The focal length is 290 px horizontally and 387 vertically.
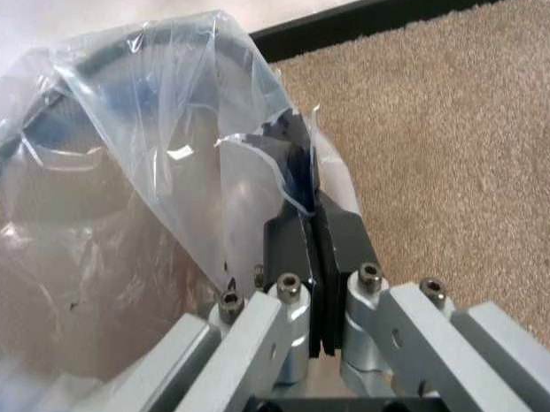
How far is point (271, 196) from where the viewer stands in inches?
5.15

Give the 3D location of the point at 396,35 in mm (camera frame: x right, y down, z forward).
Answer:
(188, -198, 444)

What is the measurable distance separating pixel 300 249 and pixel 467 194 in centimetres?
32.9

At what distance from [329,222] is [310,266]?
0.02 meters

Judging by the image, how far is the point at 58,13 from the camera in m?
0.46

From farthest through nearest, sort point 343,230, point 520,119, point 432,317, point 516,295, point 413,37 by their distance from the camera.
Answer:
1. point 413,37
2. point 520,119
3. point 516,295
4. point 343,230
5. point 432,317

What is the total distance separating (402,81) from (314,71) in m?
0.14

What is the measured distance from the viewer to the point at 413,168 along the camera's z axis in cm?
37.7

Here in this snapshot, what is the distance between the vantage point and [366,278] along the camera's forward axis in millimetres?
90

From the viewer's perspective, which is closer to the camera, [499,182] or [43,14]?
[499,182]

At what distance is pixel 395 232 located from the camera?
0.36 m

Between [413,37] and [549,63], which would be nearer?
[549,63]

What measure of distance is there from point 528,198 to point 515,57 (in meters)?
0.15

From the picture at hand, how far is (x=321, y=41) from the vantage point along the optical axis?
1.538 ft

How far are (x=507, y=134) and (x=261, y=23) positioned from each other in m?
0.36

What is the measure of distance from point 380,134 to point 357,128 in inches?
1.30

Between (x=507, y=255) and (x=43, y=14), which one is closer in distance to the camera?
(x=507, y=255)

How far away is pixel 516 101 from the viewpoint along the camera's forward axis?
0.36m

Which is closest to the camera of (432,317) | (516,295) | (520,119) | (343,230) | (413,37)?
(432,317)

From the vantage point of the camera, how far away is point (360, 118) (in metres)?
0.42

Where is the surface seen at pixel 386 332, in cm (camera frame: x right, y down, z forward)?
(3.2, 2.8, 8.3)

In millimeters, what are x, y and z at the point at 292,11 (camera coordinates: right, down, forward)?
(27, -225, 441)

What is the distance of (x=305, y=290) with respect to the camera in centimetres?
9.4
